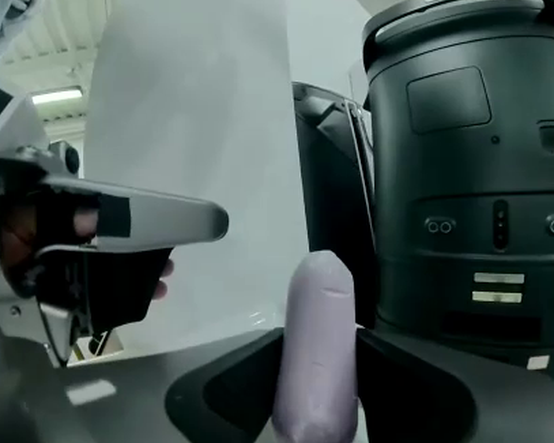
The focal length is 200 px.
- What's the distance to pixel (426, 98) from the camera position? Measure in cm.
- Approx. 30.4 centimetres.
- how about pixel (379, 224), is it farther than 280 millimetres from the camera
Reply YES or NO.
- YES.
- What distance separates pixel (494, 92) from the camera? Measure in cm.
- Approx. 20.0 centimetres.
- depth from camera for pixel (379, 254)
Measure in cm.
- Approx. 46.6 centimetres.
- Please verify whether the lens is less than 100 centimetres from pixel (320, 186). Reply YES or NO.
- YES.
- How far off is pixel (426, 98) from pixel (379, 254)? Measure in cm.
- Approx. 37.4 centimetres.
